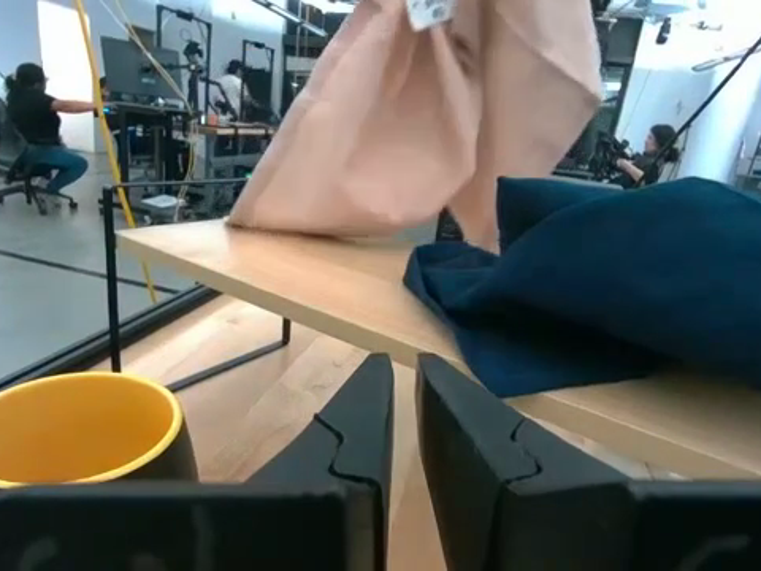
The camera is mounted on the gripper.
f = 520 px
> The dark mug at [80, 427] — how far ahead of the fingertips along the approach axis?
~11.5 centimeters.
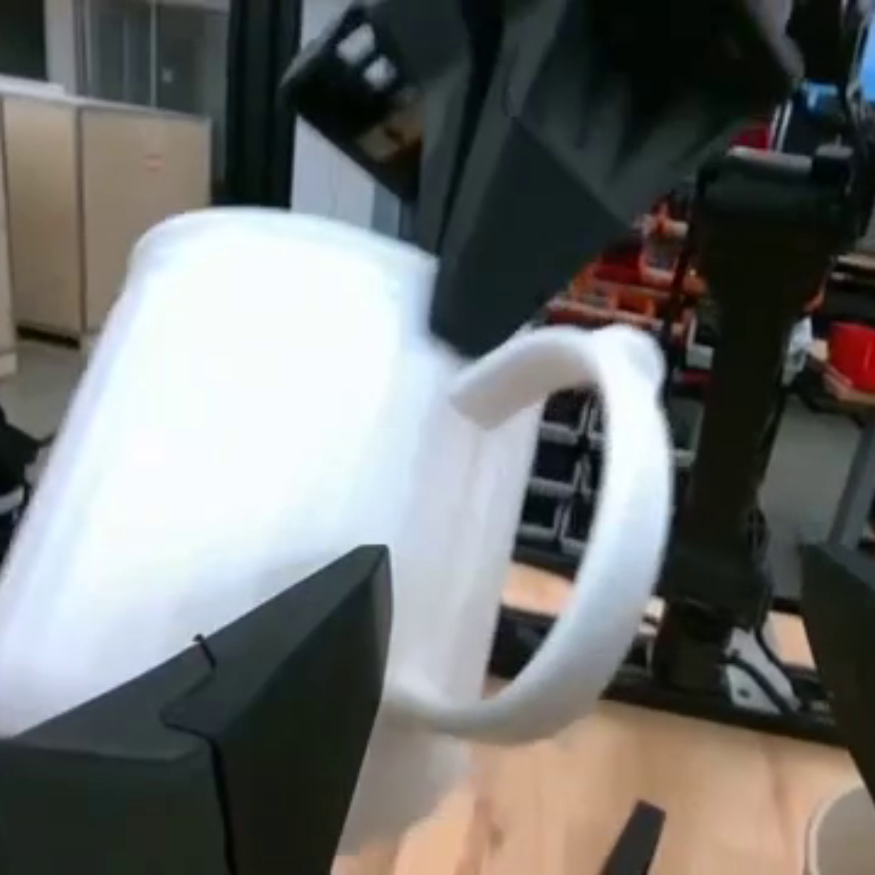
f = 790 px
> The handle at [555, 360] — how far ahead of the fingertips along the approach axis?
~1.2 centimeters.
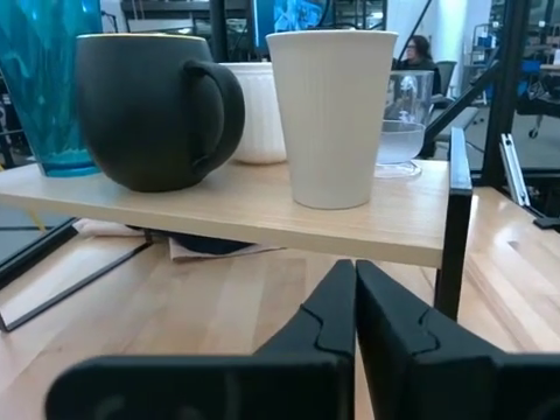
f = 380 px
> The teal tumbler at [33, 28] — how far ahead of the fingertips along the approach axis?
~22.1 centimeters.
